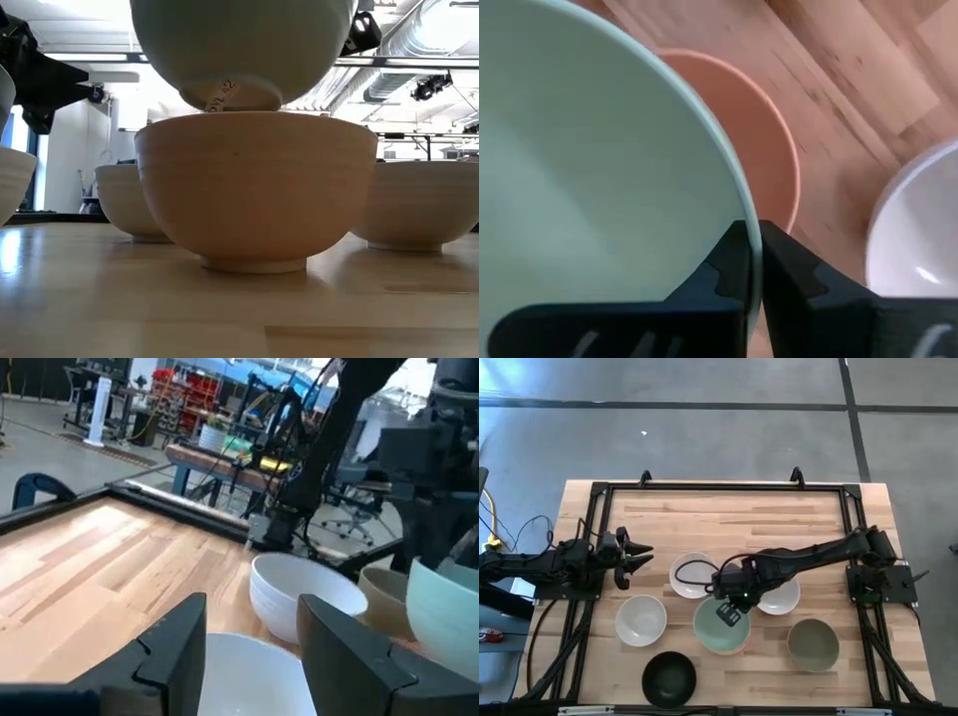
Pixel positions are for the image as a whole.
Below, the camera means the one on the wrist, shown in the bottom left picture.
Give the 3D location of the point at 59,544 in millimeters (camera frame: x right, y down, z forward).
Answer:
(-254, 11, 518)

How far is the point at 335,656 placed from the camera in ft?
0.260

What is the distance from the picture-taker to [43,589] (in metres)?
0.407

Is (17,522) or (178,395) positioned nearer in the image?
(17,522)

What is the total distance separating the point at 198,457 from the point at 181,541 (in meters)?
1.195

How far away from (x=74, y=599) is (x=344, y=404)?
19.54 inches

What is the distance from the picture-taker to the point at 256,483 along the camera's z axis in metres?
1.791

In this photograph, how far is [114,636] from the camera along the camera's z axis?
37.2 cm

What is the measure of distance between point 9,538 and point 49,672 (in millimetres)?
262

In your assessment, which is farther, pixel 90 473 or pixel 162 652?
pixel 90 473

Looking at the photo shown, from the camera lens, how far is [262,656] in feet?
1.012

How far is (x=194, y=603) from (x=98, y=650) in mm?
293

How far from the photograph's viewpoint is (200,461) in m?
1.799

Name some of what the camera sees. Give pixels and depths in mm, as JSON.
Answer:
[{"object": "white bowl", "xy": [245, 684], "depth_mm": 307}]

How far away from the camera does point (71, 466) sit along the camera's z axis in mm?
4115

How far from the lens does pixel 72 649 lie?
33.7 centimetres

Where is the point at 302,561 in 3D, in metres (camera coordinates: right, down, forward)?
(0.089, 0.036, 0.540)

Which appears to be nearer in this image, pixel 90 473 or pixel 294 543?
pixel 294 543
